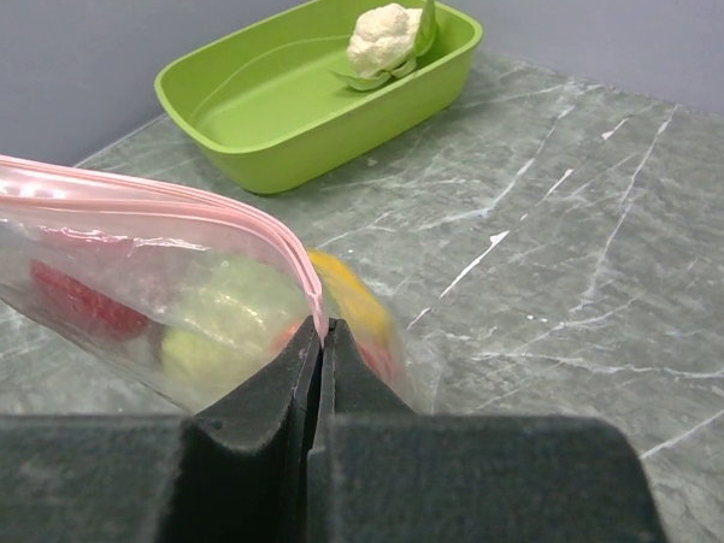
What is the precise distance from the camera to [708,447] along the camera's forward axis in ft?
1.117

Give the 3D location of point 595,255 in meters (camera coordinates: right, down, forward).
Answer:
(0.201, -0.014, 0.456)

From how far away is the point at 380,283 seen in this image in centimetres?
46.7

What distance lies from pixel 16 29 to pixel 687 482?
802mm

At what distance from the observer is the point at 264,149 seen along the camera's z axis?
0.495 metres

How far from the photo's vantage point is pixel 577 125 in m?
0.580

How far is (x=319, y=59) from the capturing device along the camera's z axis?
750 millimetres

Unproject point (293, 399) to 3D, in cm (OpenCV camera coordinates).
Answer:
(-1.2, 2.1, 8.7)

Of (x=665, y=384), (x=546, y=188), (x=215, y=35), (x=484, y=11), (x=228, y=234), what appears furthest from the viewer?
(x=215, y=35)

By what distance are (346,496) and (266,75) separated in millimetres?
763

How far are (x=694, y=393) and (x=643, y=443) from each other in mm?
56

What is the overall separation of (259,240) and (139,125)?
2.335 feet

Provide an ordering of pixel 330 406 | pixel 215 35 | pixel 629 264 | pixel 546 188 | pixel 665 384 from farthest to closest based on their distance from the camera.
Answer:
1. pixel 215 35
2. pixel 546 188
3. pixel 629 264
4. pixel 665 384
5. pixel 330 406

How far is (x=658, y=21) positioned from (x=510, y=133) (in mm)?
183

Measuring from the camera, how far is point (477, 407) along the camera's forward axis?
0.379 m

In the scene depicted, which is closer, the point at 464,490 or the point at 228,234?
the point at 464,490

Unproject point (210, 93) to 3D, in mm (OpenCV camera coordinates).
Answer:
(-205, -240, 691)

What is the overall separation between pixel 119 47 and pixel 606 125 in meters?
0.632

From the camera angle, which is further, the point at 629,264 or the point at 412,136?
the point at 412,136

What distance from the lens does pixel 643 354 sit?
0.389m

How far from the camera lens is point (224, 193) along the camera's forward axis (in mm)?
586

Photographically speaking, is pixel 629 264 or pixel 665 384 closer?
pixel 665 384

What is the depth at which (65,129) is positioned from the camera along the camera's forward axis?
69.9 cm
